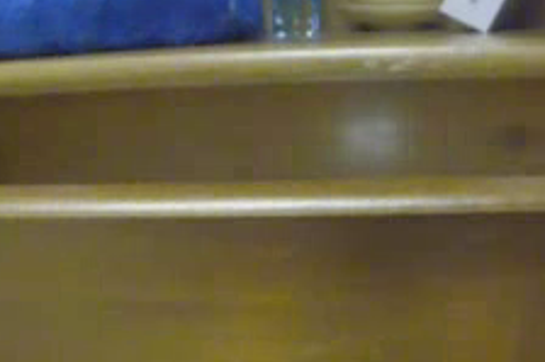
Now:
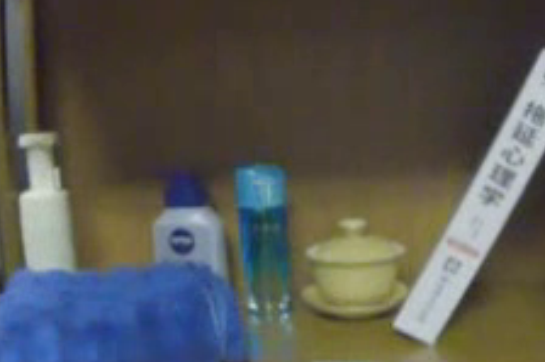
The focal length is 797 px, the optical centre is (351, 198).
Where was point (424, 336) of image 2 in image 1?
[475, 20]
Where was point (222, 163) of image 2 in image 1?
out of view
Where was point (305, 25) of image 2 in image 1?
out of view
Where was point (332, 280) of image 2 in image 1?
out of view
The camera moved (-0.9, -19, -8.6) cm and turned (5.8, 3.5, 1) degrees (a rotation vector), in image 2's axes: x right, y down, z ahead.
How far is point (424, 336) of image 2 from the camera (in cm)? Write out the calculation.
Match in image 1: (475, 20)
Lens distortion: too large to triangulate
Depth ≈ 58.3 cm
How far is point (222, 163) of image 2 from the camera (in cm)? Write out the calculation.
Match in image 1: out of view, so can't triangulate
Depth ≈ 72.1 cm
